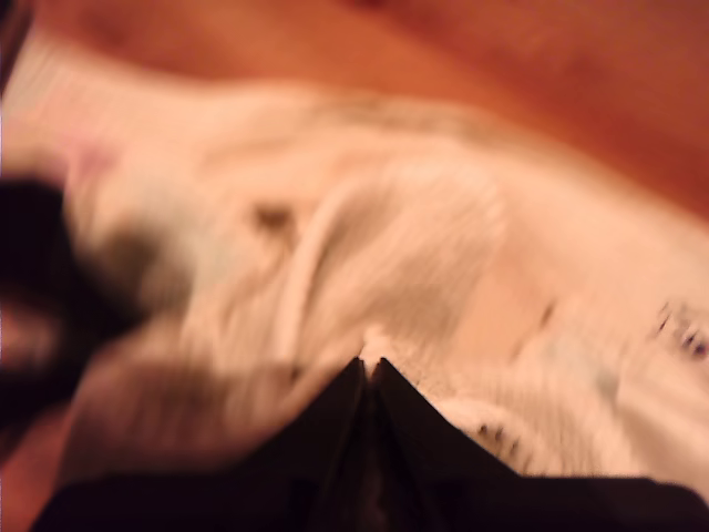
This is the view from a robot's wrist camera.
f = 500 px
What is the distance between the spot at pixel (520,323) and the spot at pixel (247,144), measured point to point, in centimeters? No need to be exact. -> The straight-line distance between the spot at pixel (520,323) and the spot at pixel (247,144) is 15 cm.
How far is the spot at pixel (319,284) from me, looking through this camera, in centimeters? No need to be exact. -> The spot at pixel (319,284) has a depth from the camera of 19 cm.
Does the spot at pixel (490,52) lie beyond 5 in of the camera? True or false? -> true
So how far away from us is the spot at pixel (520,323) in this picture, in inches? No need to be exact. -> The spot at pixel (520,323) is at a depth of 8 in.
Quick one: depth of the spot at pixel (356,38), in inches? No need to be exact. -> The range from the camera to the spot at pixel (356,38) is 12 in.
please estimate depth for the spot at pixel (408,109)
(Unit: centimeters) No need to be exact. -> In camera coordinates, the spot at pixel (408,109) has a depth of 27 cm.
